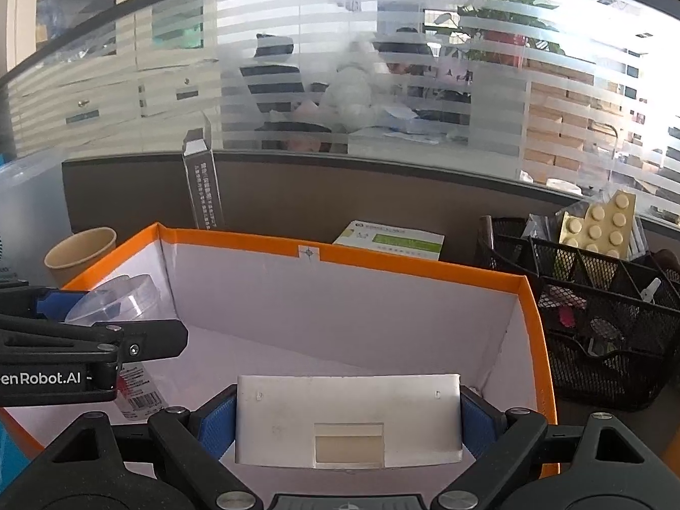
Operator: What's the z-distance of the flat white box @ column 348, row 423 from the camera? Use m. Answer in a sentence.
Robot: It's 0.119 meters away.
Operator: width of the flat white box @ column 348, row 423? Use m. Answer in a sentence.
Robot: I'd say 0.031 meters.
